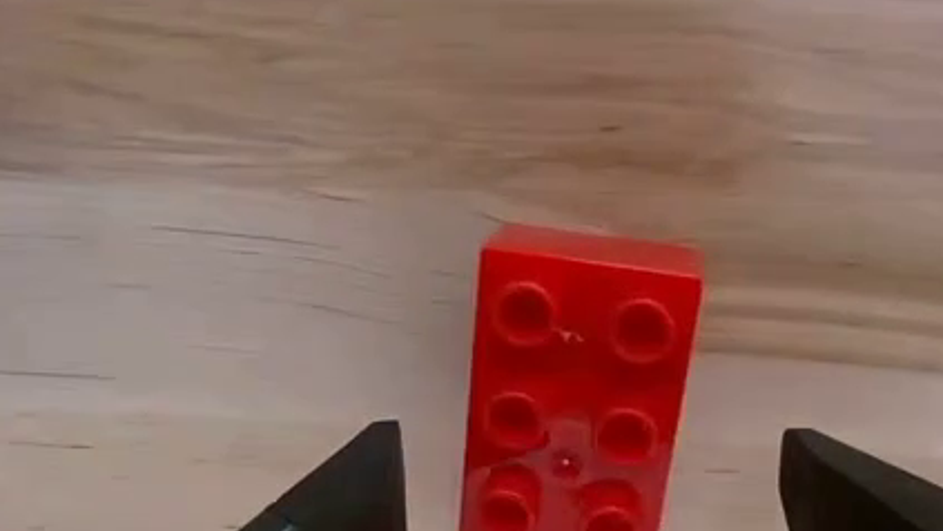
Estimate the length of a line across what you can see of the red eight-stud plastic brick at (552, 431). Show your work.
True size ≈ 3.1 cm
Endpoints: (469, 420), (674, 448)
Size in pixels = sqrt((674 - 469)^2 + (448 - 420)^2) = 207 px
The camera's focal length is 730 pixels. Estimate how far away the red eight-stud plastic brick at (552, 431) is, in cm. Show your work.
Depth = focal length * true size / size in pixels = 730 * 3.1 / 207 = 10.9 cm
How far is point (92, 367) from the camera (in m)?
0.137
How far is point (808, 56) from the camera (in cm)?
10.9
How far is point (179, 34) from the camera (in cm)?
11.6
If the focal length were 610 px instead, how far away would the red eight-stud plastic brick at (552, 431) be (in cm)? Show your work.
Depth = focal length * true size / size in pixels = 610 * 3.1 / 207 = 9.1 cm
